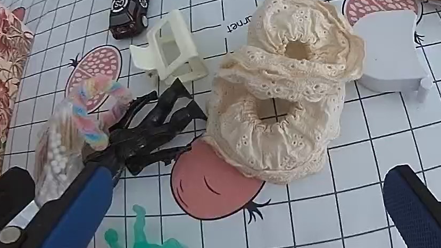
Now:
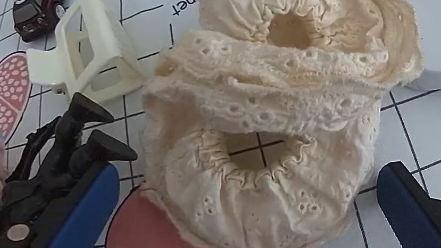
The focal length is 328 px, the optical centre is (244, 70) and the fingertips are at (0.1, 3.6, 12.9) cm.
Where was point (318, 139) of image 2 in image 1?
[305, 108]
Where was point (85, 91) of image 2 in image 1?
[176, 76]
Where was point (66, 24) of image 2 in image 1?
[156, 31]
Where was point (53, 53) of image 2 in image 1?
[145, 49]
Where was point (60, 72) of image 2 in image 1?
[153, 62]
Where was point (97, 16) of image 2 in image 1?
[181, 29]
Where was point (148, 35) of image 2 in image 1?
[210, 44]
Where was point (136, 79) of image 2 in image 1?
[202, 70]
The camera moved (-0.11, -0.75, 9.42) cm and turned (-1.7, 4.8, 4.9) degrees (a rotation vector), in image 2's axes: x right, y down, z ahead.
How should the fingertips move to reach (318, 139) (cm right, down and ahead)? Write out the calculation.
Same point in image 1: (305, 108)
Lens distortion: small
Without the rotation = (305, 108) rotated by (1.7, -4.8, -4.9) degrees = (279, 94)
Shift in y = 94 − 139 = -45 px
Pixels from centre = 94 − 70 = 24 px
Depth = (focal length × move down − pixels from centre × move ahead) ÷ shift = (328 × (-0.75) − 24 × 9.42) ÷ (-45) = (-246 − 226.08) ÷ (-45) = -472.08 ÷ (-45) = 10.5 cm
Right of the camera = (x − centre x) × depth ÷ focal length = (318 − 244) × 10.5 ÷ 328 = 2.4 cm
Down from the camera = (y − centre y) × depth ÷ focal length = (139 − 70) × 10.5 ÷ 328 = 2.2 cm
From the fingertips = (right, down, depth) − fingertips = (2.4, 2.2, 10.5) − (0.1, 3.6, 12.9) = (2.3, -1.4, -2.4) cm
Between the fingers? no
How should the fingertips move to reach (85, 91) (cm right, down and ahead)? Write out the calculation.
Same point in image 1: (176, 76)
Lens distortion: too large to triangulate
Depth by eye ≈ 13.6 cm
Right of the camera ≈ -7.2 cm
Down from the camera ≈ 0.9 cm
From the fingertips = (right, down, depth) − fingertips = (-7.2, 0.9, 13.6) − (0.1, 3.6, 12.9) = (-7.3, -2.7, 0.7) cm
Between the fingers? no
